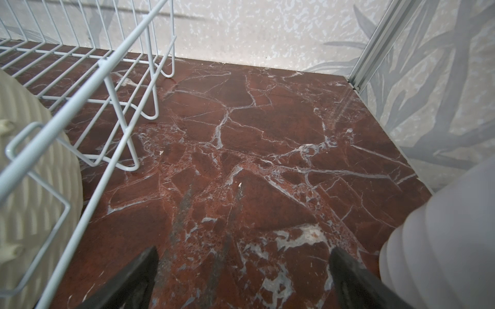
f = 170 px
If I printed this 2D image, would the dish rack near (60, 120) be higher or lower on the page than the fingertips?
higher
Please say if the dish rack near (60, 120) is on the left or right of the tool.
left
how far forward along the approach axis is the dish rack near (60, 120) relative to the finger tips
0.9 cm
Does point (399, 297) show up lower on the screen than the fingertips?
yes
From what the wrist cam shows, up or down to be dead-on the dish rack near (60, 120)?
up
